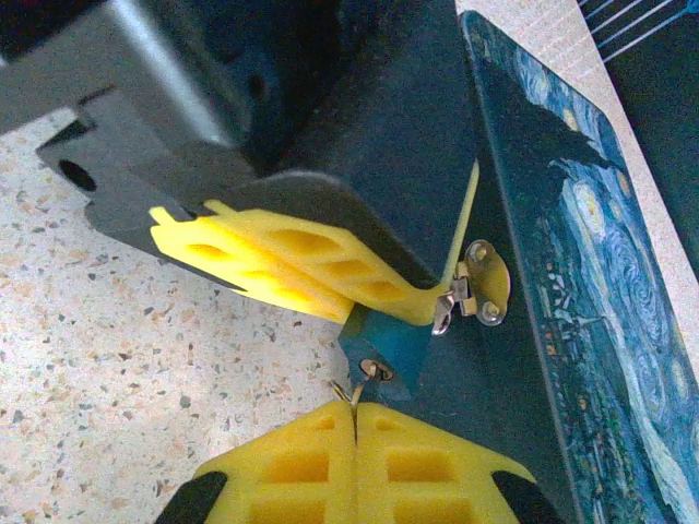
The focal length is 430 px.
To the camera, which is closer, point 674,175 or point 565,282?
point 565,282

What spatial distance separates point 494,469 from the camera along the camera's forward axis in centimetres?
6.3

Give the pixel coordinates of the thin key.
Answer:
(357,393)

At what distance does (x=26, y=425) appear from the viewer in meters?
0.110

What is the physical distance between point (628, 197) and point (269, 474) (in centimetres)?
19.0

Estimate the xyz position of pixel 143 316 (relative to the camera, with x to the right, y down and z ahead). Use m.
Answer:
(-0.065, 0.016, 0.133)

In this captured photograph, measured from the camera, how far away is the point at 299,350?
0.161m

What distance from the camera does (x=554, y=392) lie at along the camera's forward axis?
11.0 cm

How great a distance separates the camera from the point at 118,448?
0.120 m

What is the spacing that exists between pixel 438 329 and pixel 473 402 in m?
0.023

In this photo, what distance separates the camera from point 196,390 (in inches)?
5.34

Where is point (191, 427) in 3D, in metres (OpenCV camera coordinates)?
(-0.050, 0.050, 0.132)

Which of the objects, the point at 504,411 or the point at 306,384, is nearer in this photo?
the point at 504,411

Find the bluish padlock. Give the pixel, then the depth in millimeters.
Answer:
(399,337), 93 millimeters

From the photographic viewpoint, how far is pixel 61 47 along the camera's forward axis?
37mm

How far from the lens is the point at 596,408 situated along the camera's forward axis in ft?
0.397

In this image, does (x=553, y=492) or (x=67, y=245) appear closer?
(x=553, y=492)

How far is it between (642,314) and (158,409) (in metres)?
0.173

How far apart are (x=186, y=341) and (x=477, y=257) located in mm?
95
